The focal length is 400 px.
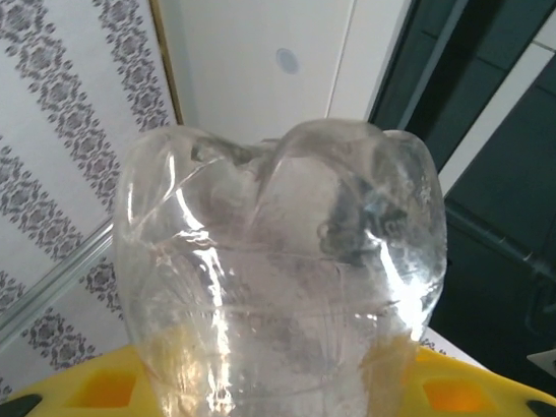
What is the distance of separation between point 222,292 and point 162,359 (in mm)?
17

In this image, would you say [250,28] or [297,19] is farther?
[250,28]

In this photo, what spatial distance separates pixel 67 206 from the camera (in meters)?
0.72

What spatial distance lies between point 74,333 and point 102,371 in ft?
2.61

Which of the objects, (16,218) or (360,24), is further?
(360,24)

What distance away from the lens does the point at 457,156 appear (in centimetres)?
176.4

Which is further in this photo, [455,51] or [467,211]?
[467,211]

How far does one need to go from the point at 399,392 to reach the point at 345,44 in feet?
6.09

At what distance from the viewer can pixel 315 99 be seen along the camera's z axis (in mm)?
2067

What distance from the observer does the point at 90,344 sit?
744 millimetres

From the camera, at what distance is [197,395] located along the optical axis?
6.8 centimetres

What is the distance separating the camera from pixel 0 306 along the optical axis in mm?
715

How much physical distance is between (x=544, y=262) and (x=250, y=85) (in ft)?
6.60

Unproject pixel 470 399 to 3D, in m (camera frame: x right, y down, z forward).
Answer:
(0.034, 0.034, 0.070)

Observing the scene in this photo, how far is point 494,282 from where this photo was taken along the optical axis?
2.62m

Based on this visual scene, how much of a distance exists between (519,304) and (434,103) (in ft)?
4.68

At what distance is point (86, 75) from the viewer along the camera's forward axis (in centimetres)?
59.9

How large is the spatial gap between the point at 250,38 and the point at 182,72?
29.87 inches

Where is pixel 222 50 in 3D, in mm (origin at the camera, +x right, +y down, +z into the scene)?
(-312, -884, 2235)

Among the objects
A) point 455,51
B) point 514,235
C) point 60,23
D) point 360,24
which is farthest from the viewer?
point 514,235

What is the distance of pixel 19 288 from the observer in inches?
28.81

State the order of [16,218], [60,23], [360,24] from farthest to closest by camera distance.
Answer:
[360,24] > [16,218] > [60,23]

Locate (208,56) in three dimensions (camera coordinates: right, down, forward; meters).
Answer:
(-0.405, -0.890, 2.340)
